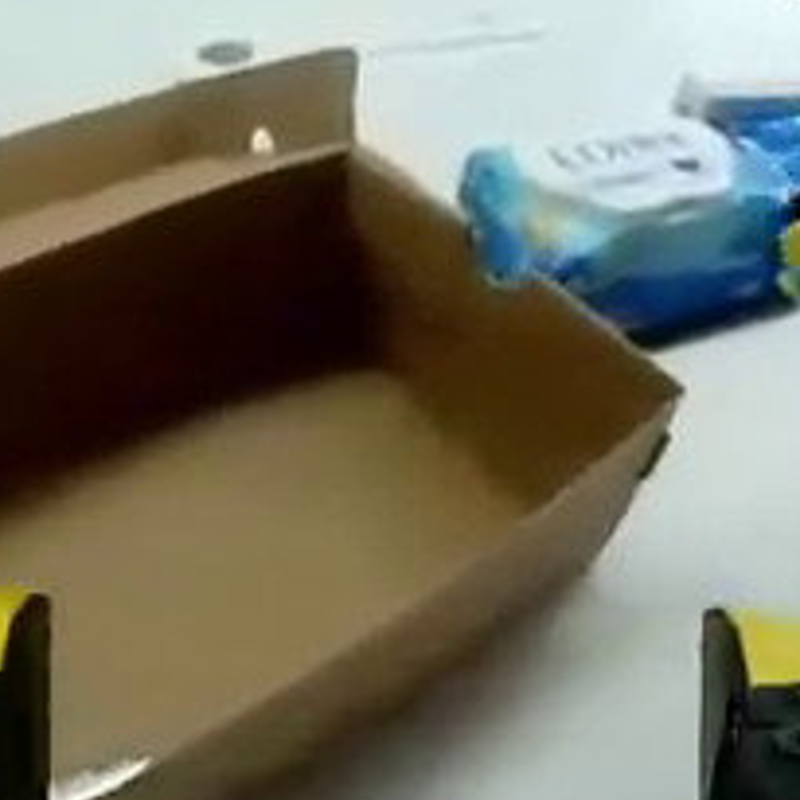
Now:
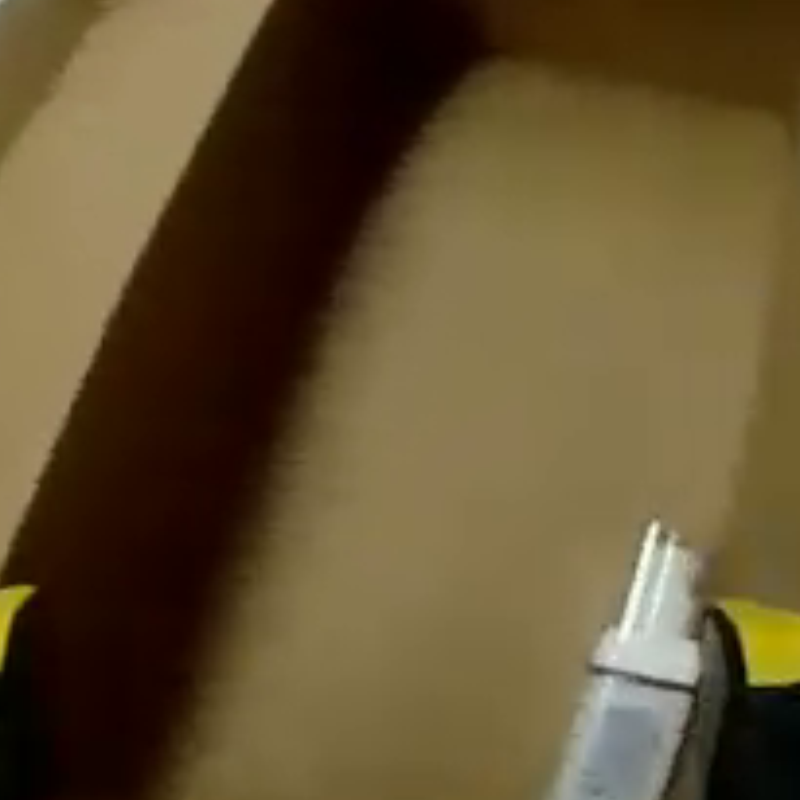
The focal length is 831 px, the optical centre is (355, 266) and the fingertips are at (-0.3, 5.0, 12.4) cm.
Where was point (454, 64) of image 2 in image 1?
[349, 356]
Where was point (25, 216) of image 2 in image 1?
out of view
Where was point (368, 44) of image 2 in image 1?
[289, 300]
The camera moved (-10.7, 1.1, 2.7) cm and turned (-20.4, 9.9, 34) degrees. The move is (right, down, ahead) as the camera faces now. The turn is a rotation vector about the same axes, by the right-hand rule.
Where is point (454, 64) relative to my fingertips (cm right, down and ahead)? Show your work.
Same point in image 1: (349, 356)
Lens distortion: small
With the camera's turn undone = (349, 356) rotated by (20.4, -9.9, -34) degrees = (174, 103)
Parallax in x = 174 - 454 = -280 px
Pixels from centre = 174 - 355 = -181 px
Depth = (focal length * move right - pixels from centre * move ahead) / parallax = (831 * (-10.7) - (-181) * 2.7) / (-280) = (-8891.7 - (-488.7)) / (-280) = -8403 / (-280) = 30.0 cm
Right of the camera ~ 3.7 cm
Down from the camera ~ -7.5 cm
From the fingertips = (right, down, depth) - fingertips = (3.7, -7.5, 30.0) - (-0.3, 5.0, 12.4) = (4.0, -12.5, 17.6) cm
Between the fingers? no
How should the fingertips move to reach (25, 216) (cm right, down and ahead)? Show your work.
Same point in image 1: out of view, so can't triangulate
Depth by eye ~ 25.3 cm
Right of the camera ~ -10.7 cm
Down from the camera ~ -1.6 cm
From the fingertips = (right, down, depth) - fingertips = (-10.7, -1.6, 25.3) - (-0.3, 5.0, 12.4) = (-10.4, -6.6, 12.9) cm
Between the fingers? no
